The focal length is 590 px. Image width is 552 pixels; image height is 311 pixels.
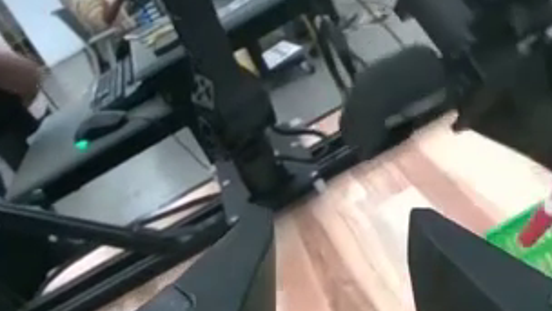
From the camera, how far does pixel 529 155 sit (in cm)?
27.8

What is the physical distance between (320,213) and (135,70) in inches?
25.63

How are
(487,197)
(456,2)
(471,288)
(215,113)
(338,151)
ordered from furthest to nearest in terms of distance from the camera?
1. (338,151)
2. (215,113)
3. (487,197)
4. (456,2)
5. (471,288)

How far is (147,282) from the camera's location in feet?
2.327

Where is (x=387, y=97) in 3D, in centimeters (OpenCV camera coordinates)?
(5.1, -2.7, 26.7)

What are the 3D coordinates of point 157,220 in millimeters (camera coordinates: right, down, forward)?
(-163, 89, 816)

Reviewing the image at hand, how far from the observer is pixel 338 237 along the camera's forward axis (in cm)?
60.2

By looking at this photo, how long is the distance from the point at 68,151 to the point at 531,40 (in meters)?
1.004

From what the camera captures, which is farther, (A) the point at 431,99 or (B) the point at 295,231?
(B) the point at 295,231

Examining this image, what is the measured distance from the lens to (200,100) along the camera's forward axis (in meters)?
0.655

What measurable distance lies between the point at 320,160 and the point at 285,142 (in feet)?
0.159

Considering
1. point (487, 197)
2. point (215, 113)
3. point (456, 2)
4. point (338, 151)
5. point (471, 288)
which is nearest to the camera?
point (471, 288)

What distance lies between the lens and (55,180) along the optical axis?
106.4cm

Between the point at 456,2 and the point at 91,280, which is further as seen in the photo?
the point at 91,280

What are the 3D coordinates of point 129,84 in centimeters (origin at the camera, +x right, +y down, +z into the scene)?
(-29.3, -14.3, 117.8)

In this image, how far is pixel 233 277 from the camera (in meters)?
0.078

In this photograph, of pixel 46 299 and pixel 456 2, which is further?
pixel 46 299

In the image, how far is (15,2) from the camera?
4.264m

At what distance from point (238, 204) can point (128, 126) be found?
0.457 metres

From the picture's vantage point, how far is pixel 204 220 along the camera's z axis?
735 millimetres

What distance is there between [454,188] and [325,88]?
262.6 cm

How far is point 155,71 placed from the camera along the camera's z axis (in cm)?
109.7
